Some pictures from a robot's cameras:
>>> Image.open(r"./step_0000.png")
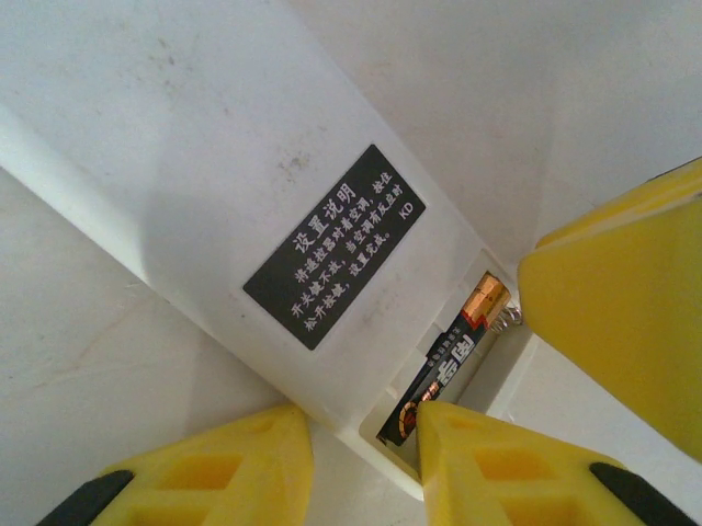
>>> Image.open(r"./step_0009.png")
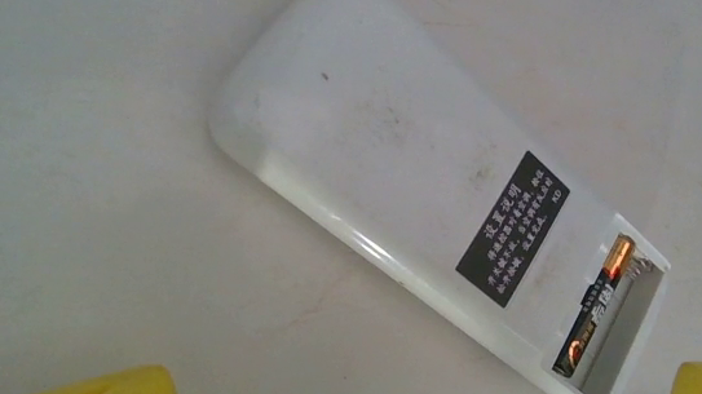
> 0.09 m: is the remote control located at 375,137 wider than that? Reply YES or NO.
NO
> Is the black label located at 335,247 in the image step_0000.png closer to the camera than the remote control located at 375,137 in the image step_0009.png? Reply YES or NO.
YES
